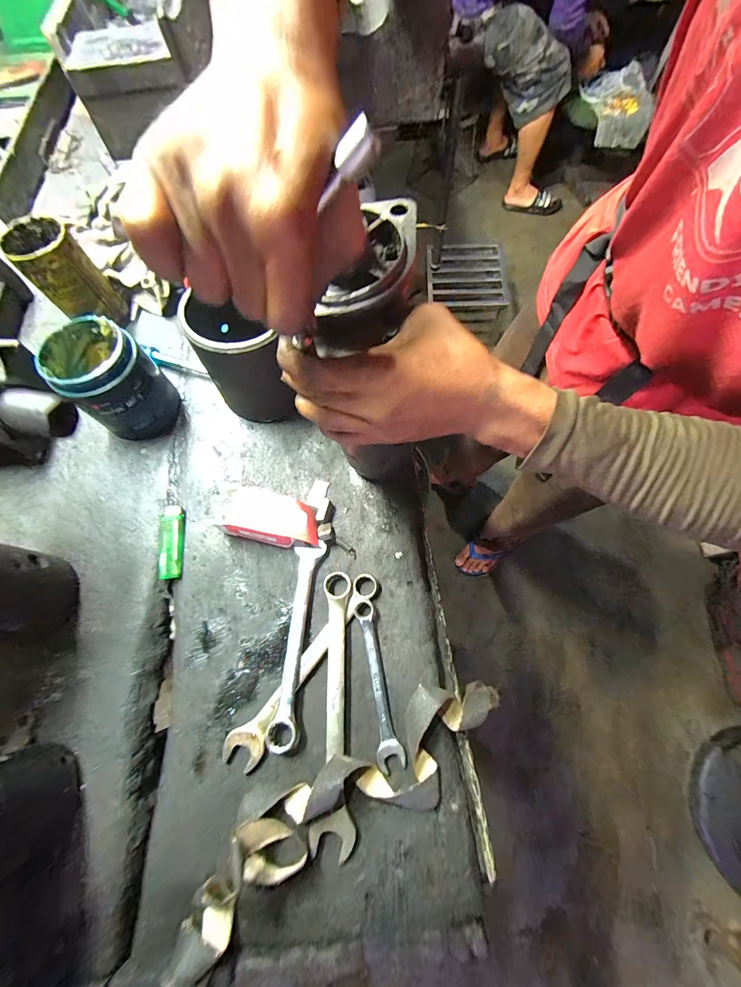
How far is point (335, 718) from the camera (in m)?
0.308
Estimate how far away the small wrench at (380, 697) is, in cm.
32.4
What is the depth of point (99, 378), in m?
0.347
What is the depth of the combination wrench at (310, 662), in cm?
32.8
